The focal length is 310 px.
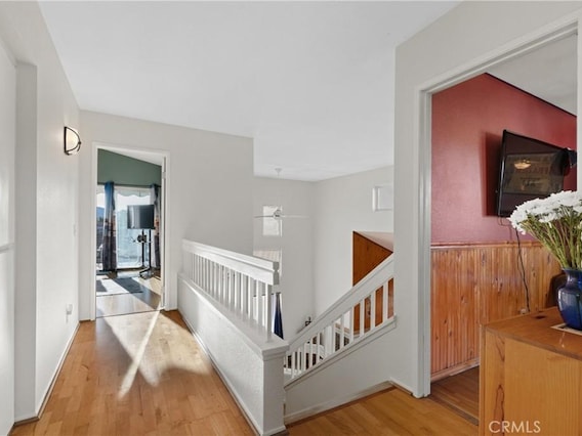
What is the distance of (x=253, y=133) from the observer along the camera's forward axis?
4.20 m

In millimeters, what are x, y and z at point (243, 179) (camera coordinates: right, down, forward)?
(-663, -533, 4312)

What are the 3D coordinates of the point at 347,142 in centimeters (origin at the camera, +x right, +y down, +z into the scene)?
(84, -111, 461)

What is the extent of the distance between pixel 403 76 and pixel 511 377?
1.91 meters

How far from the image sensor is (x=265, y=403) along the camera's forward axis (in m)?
1.61

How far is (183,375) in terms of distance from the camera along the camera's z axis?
2163 mm

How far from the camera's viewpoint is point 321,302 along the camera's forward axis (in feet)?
26.8

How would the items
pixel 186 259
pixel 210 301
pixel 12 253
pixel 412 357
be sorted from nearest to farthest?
1. pixel 12 253
2. pixel 412 357
3. pixel 210 301
4. pixel 186 259

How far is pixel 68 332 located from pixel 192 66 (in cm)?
242

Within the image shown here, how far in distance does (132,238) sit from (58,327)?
4.78 meters

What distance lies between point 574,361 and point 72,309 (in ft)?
11.2

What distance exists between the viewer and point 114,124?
347 cm

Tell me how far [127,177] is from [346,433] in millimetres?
5966

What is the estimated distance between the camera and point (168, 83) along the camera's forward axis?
8.89 feet

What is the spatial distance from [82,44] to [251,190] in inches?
100

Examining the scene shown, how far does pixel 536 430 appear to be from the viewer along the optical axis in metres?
0.84

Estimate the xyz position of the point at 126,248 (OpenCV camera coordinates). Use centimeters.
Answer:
(-353, 65, 662)

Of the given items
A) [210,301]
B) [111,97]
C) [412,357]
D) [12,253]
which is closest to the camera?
[12,253]

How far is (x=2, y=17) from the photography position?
1.32 m

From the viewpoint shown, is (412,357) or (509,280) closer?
(412,357)

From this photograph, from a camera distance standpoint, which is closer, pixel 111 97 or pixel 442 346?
pixel 442 346

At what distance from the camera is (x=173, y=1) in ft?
5.62
